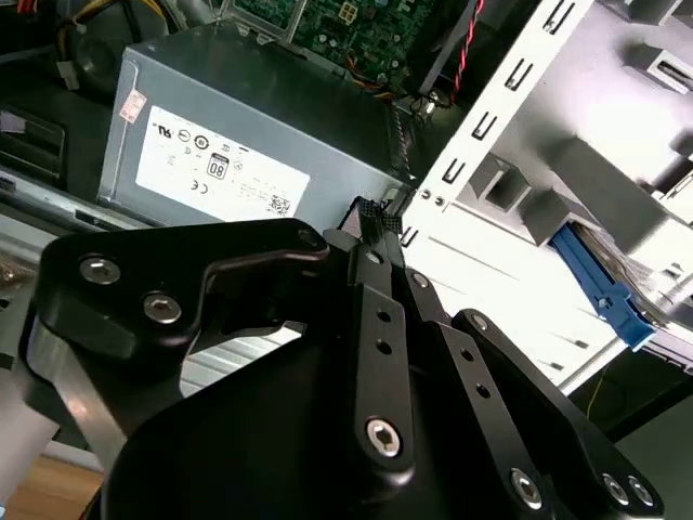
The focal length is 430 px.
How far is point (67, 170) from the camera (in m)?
0.216
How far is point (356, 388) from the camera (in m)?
0.070
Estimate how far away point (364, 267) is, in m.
0.115
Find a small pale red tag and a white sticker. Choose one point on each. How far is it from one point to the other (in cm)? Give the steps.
Small pale red tag: pixel (134, 104), depth: about 18.9 cm
White sticker: pixel (222, 169), depth: about 20.4 cm
Offset across the image: about 4.4 cm
Depth offset = 20.4 - 18.9 = 1.5 cm
Total distance = sqrt(offset across the image^2 + depth offset^2) = sqrt(4.4^2 + 1.5^2) = 4.6 cm
